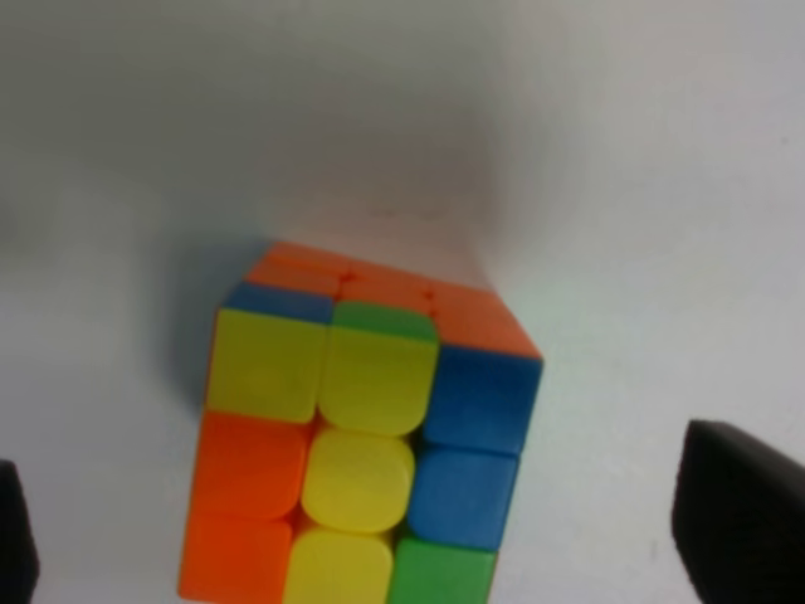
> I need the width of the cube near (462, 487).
Maybe 1.8 cm.
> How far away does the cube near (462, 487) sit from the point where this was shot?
I'd estimate 13.9 cm.
